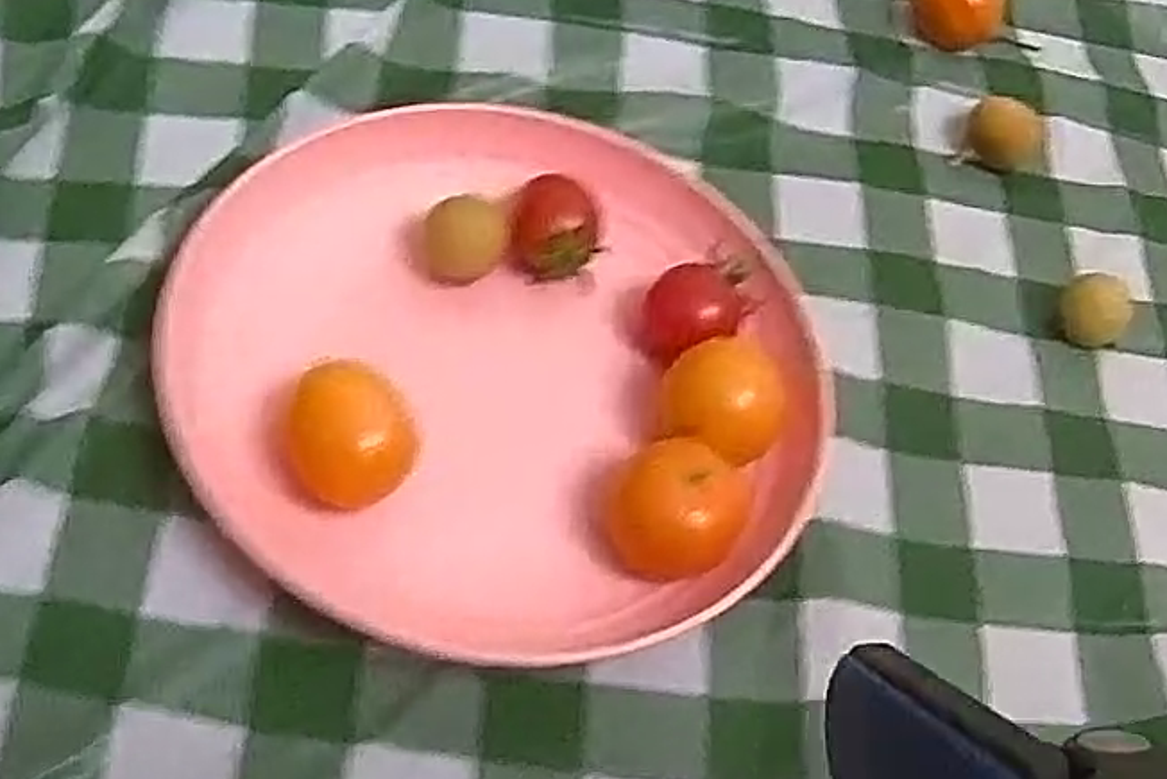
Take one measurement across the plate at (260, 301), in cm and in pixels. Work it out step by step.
Actual size ≈ 19.7 cm
Edges: (158, 295), (821, 474)
Apparent size = √((821 - 158)² + (474 - 295)²) = 687 px
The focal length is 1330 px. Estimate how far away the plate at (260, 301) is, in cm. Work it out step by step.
Depth = focal length · actual size / apparent size = 1330 · 19.7 / 687 = 38.1 cm
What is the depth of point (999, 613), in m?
0.366
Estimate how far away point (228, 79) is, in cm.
46.7
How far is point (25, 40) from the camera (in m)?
0.464
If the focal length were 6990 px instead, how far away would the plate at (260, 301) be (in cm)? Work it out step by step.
Depth = focal length · actual size / apparent size = 6990 · 19.7 / 687 = 200.4 cm
